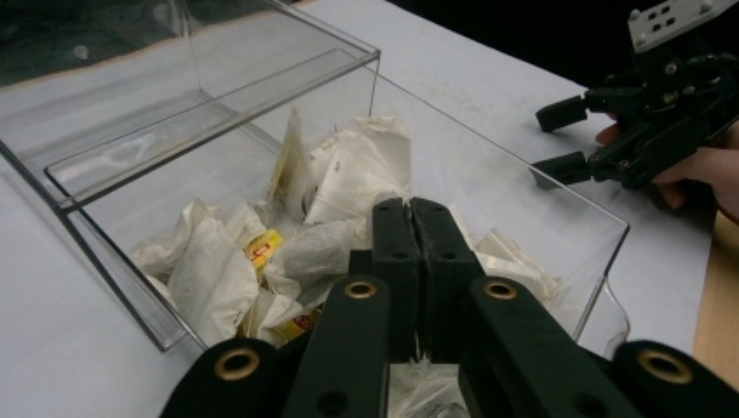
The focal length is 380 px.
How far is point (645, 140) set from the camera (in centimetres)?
25.5

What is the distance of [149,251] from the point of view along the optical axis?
0.557 ft

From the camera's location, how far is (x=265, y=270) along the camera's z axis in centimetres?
15.6

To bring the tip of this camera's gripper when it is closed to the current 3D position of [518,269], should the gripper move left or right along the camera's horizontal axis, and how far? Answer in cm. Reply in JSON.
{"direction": "right", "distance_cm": 5.2}

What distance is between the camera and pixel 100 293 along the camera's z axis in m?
0.21

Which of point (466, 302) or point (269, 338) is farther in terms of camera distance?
point (269, 338)

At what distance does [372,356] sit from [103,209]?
0.25m

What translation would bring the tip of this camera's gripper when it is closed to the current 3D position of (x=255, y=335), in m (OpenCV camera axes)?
(-0.054, 0.041, 0.033)

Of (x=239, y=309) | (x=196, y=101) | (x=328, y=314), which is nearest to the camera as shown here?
(x=328, y=314)

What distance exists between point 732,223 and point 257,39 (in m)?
0.40

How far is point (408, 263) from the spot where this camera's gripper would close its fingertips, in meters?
0.03

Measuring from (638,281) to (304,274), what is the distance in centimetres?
23.8

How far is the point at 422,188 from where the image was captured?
0.22m

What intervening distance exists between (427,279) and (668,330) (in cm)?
24.3

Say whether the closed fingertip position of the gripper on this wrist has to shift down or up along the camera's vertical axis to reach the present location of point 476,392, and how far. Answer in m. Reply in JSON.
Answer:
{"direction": "down", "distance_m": 0.027}

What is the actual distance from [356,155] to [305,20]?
0.285 ft

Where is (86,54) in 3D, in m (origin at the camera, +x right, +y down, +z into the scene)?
(-0.193, -0.105, 0.255)

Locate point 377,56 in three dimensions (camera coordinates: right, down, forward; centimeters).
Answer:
(0.4, -7.9, 19.5)

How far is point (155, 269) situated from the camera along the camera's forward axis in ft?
0.57

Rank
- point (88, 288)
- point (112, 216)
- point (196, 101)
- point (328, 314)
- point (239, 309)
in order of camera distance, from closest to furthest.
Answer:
1. point (328, 314)
2. point (239, 309)
3. point (88, 288)
4. point (112, 216)
5. point (196, 101)

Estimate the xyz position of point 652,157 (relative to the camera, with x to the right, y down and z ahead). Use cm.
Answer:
(19.2, -3.5, 25.4)

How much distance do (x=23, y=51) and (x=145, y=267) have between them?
0.18 meters

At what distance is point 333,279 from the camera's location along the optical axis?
164 mm

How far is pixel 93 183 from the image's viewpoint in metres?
0.12

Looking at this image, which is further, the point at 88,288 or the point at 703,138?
the point at 703,138

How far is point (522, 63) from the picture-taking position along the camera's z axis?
46.4cm

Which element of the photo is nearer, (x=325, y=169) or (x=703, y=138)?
(x=325, y=169)
